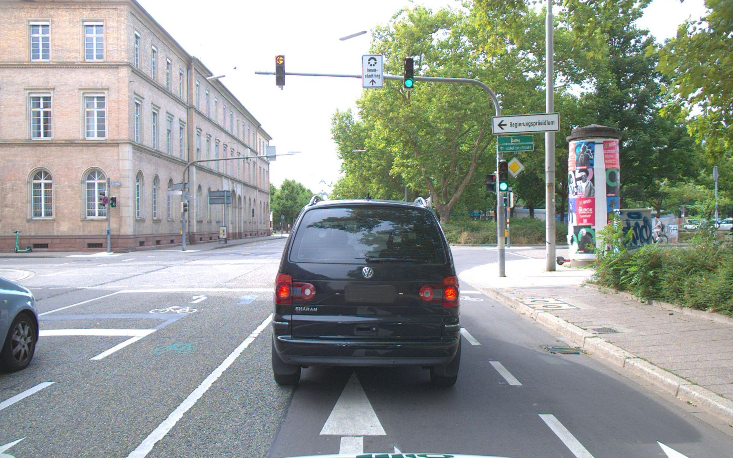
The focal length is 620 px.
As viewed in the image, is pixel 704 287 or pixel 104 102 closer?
pixel 704 287

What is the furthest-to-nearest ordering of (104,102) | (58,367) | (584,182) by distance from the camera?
1. (104,102)
2. (584,182)
3. (58,367)

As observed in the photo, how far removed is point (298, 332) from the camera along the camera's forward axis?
508 cm

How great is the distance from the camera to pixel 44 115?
115 feet

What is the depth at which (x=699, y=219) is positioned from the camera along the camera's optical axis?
11.3 meters

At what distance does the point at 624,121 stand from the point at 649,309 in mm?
32266

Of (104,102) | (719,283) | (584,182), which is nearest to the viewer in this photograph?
(719,283)

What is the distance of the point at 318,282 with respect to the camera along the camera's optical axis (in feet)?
17.0

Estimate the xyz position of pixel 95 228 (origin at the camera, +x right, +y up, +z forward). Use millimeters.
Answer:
(-15640, -161, 34802)

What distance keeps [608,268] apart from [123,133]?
29.6m

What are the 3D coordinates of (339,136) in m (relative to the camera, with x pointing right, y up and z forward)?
(-3.24, 8.35, 61.04)

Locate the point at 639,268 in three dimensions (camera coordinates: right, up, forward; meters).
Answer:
(4.76, -0.74, 10.99)

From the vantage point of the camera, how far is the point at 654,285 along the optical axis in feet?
35.0

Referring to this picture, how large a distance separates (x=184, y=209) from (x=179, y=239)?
22.1 ft

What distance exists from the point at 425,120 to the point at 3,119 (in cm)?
2740

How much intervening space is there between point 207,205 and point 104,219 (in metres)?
17.2

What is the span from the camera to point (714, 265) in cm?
973

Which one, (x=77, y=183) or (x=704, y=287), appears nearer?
(x=704, y=287)

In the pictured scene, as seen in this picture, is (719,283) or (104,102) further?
(104,102)

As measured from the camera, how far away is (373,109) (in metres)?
39.5

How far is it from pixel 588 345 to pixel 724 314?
206 cm

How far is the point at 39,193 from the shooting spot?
35164 mm

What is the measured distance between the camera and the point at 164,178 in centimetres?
4124
